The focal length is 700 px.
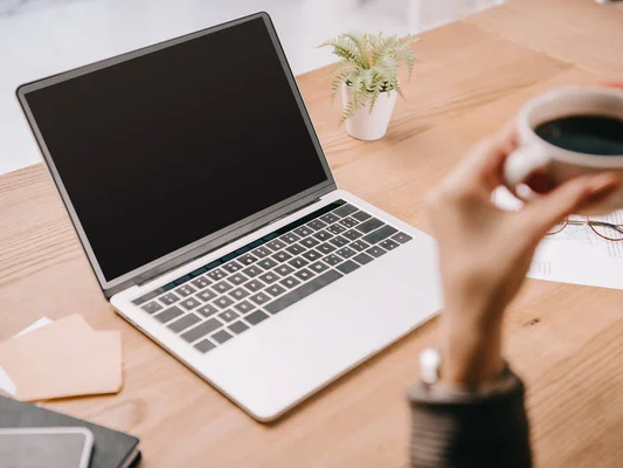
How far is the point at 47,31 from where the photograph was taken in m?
3.40

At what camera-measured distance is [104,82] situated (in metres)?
0.84

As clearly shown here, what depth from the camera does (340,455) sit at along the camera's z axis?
671 mm

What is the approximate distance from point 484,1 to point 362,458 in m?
3.71

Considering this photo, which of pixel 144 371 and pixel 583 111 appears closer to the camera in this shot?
pixel 583 111

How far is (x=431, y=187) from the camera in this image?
106cm

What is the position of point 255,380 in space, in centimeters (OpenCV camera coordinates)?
(-6, 15, 72)

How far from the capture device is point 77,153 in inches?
31.9

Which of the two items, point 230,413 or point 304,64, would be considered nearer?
point 230,413

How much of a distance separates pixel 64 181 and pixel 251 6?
314 centimetres

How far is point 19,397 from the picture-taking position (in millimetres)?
707

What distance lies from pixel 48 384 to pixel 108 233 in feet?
0.60

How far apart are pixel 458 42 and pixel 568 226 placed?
0.68 metres

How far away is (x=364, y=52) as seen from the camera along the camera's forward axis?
3.77 ft

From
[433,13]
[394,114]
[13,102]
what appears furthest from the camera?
[433,13]

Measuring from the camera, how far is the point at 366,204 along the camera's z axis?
99cm

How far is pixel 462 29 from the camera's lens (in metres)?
1.58

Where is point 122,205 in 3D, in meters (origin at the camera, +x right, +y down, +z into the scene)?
(-0.22, -0.03, 0.83)

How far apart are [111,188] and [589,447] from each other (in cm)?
59

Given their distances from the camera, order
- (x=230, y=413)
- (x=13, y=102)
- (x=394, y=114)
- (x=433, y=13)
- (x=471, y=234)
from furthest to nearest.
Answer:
1. (x=433, y=13)
2. (x=13, y=102)
3. (x=394, y=114)
4. (x=230, y=413)
5. (x=471, y=234)

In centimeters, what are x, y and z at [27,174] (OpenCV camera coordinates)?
(-43, -9, 107)

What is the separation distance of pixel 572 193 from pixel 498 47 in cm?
106
